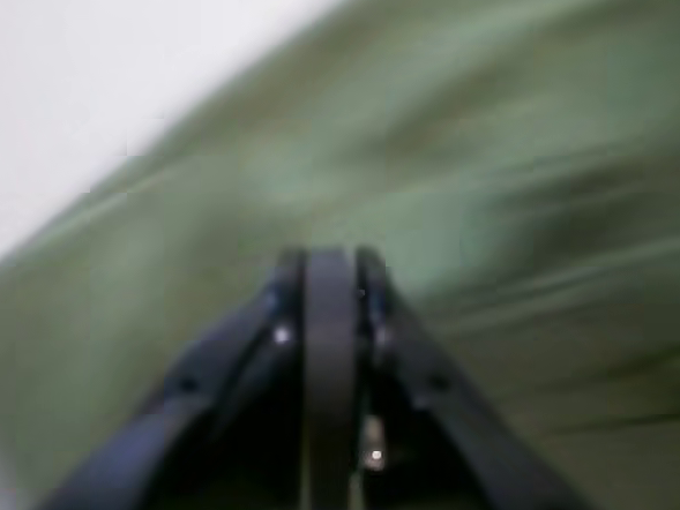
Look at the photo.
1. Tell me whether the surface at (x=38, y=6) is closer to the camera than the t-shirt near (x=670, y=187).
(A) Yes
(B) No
B
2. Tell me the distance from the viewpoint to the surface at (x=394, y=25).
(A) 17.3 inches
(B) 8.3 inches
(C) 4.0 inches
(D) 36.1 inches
B
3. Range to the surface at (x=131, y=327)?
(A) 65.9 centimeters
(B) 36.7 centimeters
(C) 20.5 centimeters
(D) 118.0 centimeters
C
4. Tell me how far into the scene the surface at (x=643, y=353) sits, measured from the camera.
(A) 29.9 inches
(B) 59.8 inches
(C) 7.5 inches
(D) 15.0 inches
C
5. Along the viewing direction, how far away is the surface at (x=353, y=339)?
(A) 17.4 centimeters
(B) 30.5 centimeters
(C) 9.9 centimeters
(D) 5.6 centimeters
C
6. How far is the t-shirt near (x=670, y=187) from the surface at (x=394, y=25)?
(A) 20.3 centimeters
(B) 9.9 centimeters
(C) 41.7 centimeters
B
